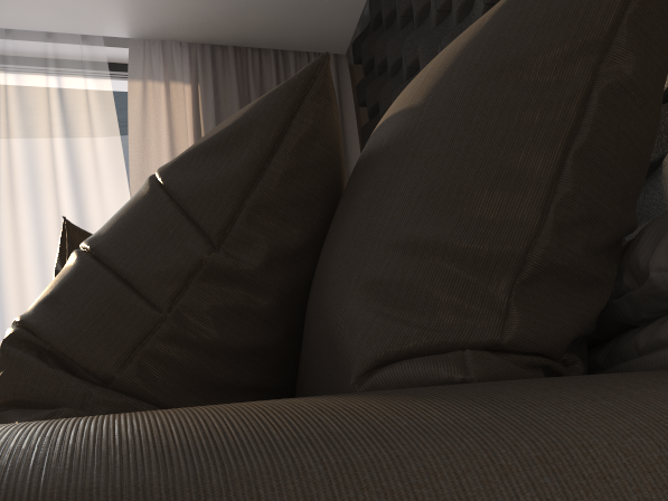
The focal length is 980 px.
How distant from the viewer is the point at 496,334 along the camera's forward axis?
86 cm

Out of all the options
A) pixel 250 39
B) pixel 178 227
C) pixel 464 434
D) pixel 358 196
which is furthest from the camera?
pixel 250 39

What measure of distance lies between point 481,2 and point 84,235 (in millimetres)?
1540

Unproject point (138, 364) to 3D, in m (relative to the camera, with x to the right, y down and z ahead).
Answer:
(-0.21, 0.12, 1.05)

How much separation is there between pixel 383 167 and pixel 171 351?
30 cm

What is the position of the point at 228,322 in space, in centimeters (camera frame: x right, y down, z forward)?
(-11, 8, 108)

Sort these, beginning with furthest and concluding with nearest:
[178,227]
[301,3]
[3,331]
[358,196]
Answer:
[301,3] > [3,331] > [178,227] > [358,196]

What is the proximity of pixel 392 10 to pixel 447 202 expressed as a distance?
2837 millimetres

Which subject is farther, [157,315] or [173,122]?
[173,122]

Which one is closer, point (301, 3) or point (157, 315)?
point (157, 315)

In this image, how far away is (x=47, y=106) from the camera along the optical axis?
3933 millimetres

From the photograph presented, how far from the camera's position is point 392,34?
146 inches

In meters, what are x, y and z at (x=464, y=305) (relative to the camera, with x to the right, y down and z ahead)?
(0.12, 0.05, 0.87)

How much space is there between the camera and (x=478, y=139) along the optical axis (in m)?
0.93

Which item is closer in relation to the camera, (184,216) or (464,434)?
(464,434)

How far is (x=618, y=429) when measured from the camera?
1.61 feet

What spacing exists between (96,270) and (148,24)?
308 centimetres

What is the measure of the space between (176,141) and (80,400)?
3.07m

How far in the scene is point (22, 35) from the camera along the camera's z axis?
13.1 feet

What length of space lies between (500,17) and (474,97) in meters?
0.10

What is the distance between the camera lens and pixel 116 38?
164 inches

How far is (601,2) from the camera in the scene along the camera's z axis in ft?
3.07

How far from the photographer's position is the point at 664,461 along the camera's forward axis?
18.3 inches
